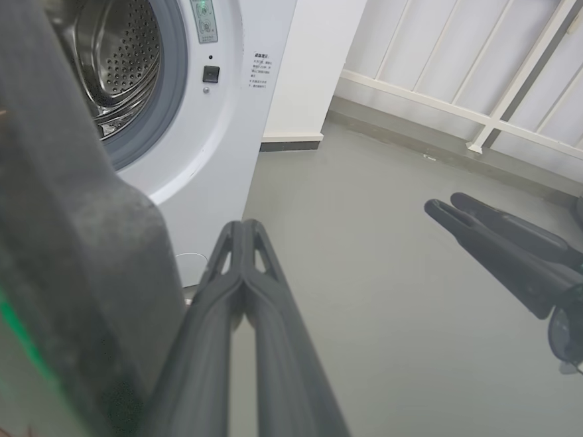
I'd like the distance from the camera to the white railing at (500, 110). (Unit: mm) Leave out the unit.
1707
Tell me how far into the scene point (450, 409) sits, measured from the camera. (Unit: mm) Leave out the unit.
691
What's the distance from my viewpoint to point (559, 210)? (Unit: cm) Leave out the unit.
164.4
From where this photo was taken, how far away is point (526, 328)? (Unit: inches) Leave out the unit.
36.7
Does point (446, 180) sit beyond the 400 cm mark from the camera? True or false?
False
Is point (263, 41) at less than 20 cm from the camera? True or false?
False
